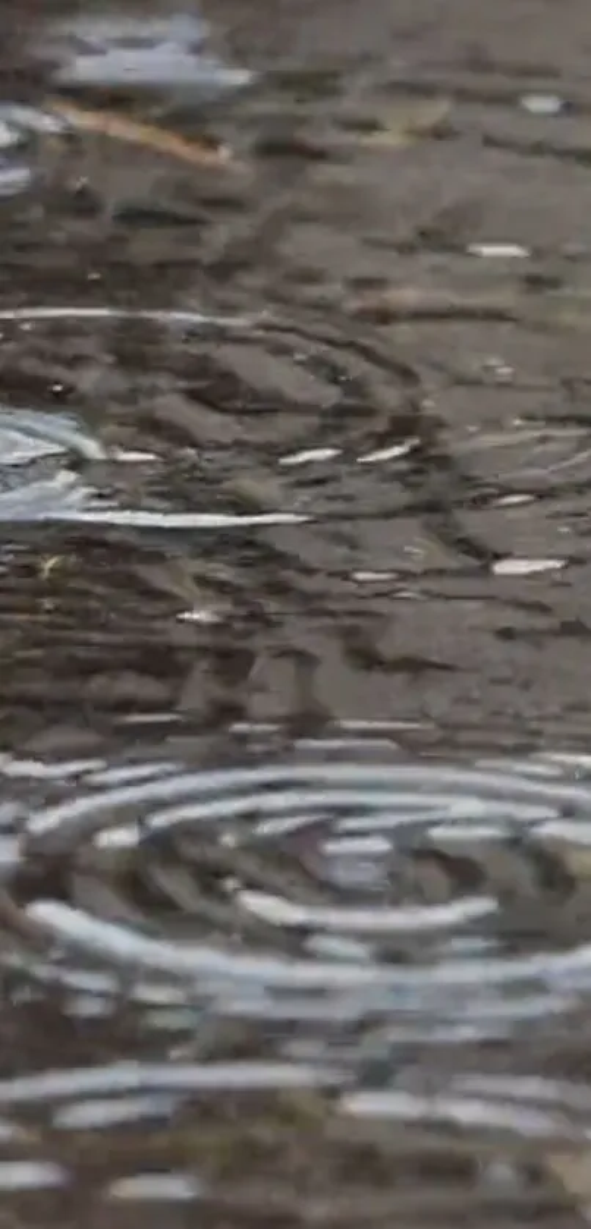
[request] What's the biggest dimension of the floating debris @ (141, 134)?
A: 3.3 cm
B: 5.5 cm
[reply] B
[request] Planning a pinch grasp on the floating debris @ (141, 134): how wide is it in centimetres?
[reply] 0.6 cm.
